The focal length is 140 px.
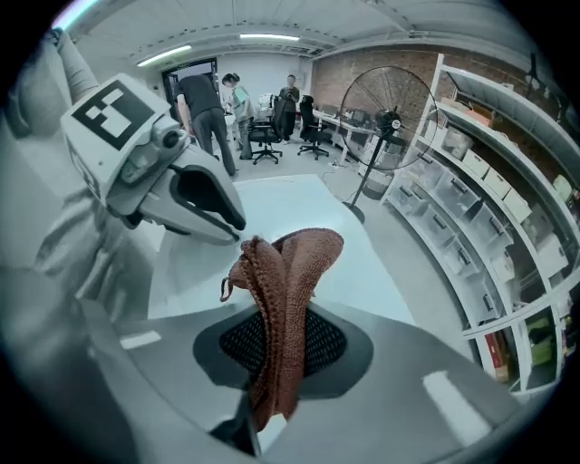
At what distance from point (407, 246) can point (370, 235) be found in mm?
508

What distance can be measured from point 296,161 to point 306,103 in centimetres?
121.9

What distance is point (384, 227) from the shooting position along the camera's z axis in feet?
4.775

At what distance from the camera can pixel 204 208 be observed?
0.570 ft

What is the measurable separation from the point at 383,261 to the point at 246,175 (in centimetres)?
214.5

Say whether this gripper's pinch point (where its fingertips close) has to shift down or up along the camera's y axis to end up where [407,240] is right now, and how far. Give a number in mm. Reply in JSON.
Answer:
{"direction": "down", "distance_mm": 88}

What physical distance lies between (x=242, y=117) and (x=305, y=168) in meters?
1.283

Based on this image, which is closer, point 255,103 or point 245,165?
point 245,165

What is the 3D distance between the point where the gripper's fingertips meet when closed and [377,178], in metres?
2.009

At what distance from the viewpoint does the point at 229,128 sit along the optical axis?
5.098ft

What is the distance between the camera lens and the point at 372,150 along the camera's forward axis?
1764mm

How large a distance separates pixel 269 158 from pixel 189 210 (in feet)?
8.815

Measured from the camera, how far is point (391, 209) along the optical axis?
167.0 cm

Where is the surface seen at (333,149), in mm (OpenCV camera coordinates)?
(1116, -1990, 3034)

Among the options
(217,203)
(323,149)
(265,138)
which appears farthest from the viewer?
(323,149)

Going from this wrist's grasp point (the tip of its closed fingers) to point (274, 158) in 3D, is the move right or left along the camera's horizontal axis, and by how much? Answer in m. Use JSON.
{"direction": "left", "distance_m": 0.263}

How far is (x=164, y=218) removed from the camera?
0.097 metres

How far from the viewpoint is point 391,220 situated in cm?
153.3

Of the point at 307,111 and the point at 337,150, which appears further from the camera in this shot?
the point at 337,150

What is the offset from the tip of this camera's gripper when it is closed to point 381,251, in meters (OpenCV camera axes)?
(0.956, 0.180, 1.142)

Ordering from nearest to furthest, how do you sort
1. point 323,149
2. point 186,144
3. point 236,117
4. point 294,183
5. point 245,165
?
point 186,144 → point 294,183 → point 236,117 → point 245,165 → point 323,149

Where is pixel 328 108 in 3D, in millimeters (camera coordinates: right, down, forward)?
(1072, -3288, 2928)

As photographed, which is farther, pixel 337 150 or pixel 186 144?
pixel 337 150

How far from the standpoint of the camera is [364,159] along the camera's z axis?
76.88 inches

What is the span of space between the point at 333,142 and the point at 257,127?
2.339 metres

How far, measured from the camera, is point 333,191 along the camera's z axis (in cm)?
184.3

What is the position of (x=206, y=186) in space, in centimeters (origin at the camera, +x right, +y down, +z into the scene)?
(-10.3, -5.3, 15.1)
